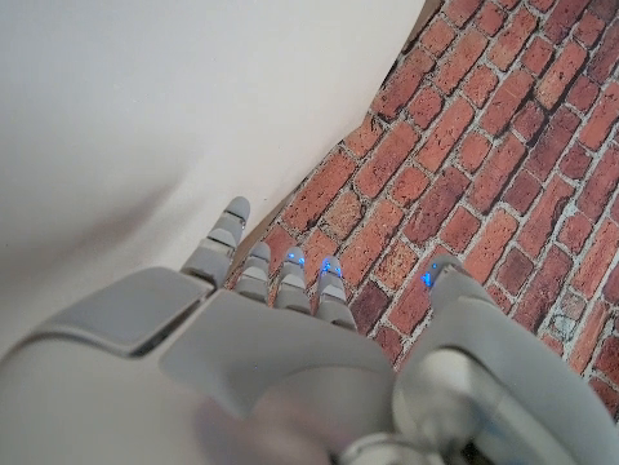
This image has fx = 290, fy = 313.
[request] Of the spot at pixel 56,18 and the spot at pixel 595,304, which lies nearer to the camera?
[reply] spot at pixel 56,18
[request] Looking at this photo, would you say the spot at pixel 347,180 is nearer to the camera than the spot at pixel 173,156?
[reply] Nope.
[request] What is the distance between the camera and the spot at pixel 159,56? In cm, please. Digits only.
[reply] 14
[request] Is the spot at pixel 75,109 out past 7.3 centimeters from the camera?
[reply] Yep.
